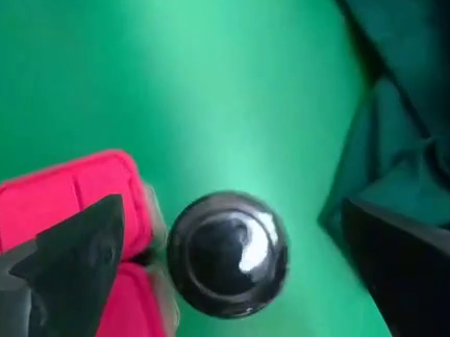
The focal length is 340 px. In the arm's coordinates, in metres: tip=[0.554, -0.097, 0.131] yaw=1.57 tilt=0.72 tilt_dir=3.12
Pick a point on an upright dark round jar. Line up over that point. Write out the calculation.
Upright dark round jar: pixel (227, 253)
Going straight down, the gripper lands at: (232, 217)
Offset right in the picture: about -0.002 m
Offset up in the picture: about -0.012 m
Picture right, in the arm's axes = (cos(yaw), sin(yaw)) = (cos(1.57), sin(1.57)) = (0.001, 1.000)
Picture up, in the arm's axes = (-sin(yaw), cos(yaw)) = (-1.000, 0.001)
Move = offset right * picture right + offset up * picture up = -0.002 * (0.001, 1.000) + (-0.012) * (-1.000, 0.001) = (0.012, -0.002) m
Goal = tip + move = (0.554, -0.097) + (0.012, -0.002) = (0.566, -0.099) m
Distance to move = sqrt(0.012^2 + (-0.002)^2) = 0.012 m
Already lined up (within 0.02 m)? 0.012 < 0.02, so yes
